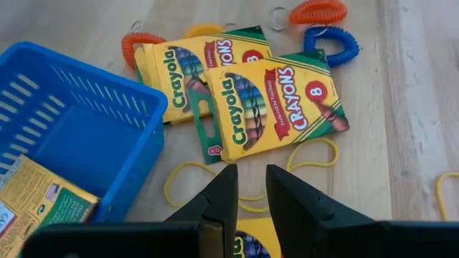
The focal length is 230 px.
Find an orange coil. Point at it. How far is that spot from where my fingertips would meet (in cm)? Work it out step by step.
Where the fingertips would meet: pixel (252, 172), depth ≈ 11.0 cm
Orange coil: pixel (323, 11), depth ≈ 22.4 cm
Forward = object depth - fingertip depth = 22.4 - 11.0 = 11.4 cm
Right of the fingertips ≈ 7.9 cm
Down from the fingertips ≈ -13.6 cm
Distance = √(forward² + right² + down²) = √(11.4² + 7.9² + (-13.6)²) = 19.4 cm
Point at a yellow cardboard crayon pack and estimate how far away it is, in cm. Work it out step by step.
Position in the image: (277, 104)
Edges: (215, 116), (334, 85)
Size in pixels = √((334 - 215)² + (116 - 85)²) = 123 px
True size ≈ 9.4 cm
Depth = focal length · true size / size in pixels = 230 · 9.4 / 123 = 17.6 cm
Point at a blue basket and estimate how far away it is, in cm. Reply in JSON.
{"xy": [82, 115], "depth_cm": 18.8}
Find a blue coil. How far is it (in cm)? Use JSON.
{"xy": [325, 32], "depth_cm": 22.0}
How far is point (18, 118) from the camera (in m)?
0.159
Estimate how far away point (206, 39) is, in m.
0.197
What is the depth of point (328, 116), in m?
0.174
